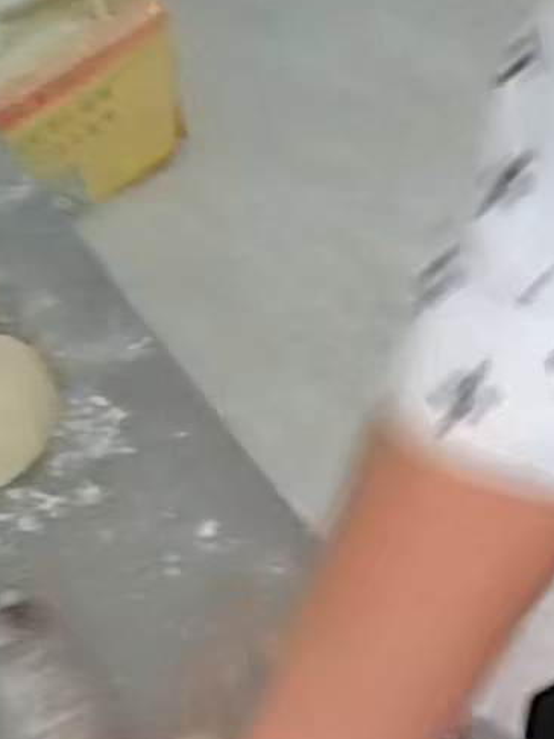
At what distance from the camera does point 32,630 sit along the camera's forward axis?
39.5cm

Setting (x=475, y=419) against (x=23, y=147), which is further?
(x=23, y=147)

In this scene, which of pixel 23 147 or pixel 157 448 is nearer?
pixel 157 448

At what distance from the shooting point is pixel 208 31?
1540mm

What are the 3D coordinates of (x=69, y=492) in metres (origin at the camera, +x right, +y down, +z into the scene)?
(-0.084, 0.050, 0.451)

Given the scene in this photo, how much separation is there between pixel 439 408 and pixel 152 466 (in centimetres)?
19.2

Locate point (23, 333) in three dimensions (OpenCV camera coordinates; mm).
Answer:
(-112, -16, 490)

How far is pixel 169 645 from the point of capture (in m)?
0.420

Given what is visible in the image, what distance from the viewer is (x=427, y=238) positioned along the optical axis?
159.1 centimetres

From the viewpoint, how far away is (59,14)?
1.413 metres

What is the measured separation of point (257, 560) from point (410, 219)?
120.8cm

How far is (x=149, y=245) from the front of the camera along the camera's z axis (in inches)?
57.72

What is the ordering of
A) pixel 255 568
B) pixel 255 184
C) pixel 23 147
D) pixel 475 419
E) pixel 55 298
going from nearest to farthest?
pixel 475 419 → pixel 255 568 → pixel 55 298 → pixel 23 147 → pixel 255 184

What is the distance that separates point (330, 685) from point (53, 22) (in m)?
1.248

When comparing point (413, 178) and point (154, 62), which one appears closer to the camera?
point (154, 62)

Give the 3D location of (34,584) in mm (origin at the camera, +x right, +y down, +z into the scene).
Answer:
(-94, 83, 429)

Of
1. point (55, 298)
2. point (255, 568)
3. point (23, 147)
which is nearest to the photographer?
point (255, 568)

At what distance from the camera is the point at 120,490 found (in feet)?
1.480

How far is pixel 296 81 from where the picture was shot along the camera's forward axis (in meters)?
1.589

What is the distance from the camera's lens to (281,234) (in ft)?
5.038

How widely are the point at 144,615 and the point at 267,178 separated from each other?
118.3 cm

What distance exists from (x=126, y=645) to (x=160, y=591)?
24 millimetres

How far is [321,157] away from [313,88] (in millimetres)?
98
